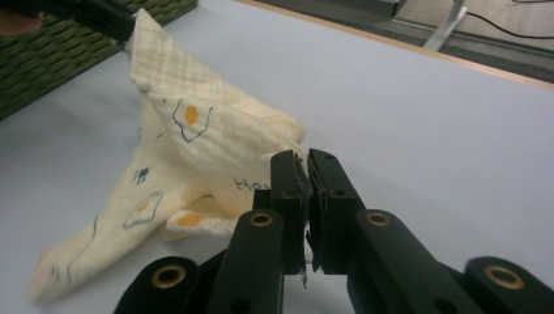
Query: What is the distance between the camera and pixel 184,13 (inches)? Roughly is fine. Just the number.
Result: 16
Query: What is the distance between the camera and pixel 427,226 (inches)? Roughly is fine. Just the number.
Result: 8
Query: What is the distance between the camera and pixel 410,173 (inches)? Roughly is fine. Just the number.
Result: 9
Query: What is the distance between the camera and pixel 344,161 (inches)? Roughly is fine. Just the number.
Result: 9
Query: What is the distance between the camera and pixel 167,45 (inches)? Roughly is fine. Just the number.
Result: 8
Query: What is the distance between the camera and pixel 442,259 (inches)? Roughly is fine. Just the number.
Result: 7
